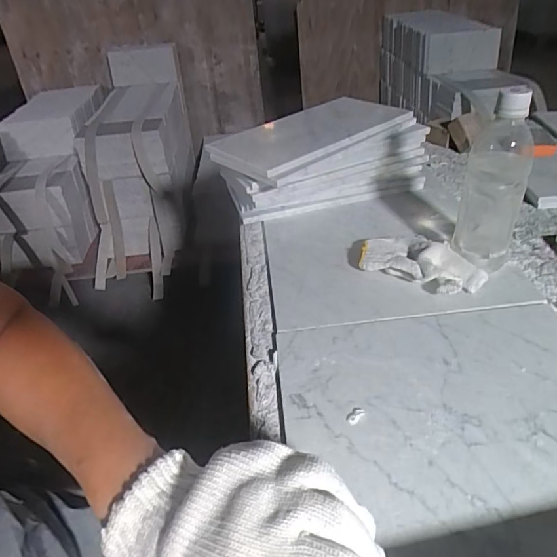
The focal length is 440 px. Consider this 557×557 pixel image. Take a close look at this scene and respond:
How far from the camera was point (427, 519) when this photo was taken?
323 millimetres

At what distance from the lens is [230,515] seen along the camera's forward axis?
0.693ft

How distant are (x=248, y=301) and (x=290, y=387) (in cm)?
16.5

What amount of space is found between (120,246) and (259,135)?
1181mm

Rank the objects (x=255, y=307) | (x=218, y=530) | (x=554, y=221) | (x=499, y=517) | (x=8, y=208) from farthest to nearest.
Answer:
1. (x=8, y=208)
2. (x=554, y=221)
3. (x=255, y=307)
4. (x=499, y=517)
5. (x=218, y=530)

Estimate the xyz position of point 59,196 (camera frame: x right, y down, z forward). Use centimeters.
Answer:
(-85.2, -31.7, 171.9)

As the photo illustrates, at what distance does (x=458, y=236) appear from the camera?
552mm

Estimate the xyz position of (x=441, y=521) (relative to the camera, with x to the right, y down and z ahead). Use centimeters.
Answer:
(11.9, 17.7, 32.2)

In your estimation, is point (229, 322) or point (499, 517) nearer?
point (499, 517)

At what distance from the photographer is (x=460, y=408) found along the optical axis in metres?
0.39

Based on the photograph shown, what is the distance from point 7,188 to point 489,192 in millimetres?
1827

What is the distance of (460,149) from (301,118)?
37.8 centimetres

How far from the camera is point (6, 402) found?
0.31 meters

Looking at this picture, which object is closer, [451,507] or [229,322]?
[451,507]

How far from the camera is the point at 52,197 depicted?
171.6 cm

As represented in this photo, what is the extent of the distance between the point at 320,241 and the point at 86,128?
1449 millimetres

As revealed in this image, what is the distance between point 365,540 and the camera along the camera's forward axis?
0.723 ft

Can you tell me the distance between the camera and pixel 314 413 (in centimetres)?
40.5

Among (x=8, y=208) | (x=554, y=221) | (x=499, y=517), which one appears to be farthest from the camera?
(x=8, y=208)

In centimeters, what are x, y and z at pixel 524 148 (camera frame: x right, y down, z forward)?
(26.1, -13.8, 46.9)

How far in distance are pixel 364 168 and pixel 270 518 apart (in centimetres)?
58.7

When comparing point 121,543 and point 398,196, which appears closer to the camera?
point 121,543

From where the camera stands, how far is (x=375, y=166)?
710 mm
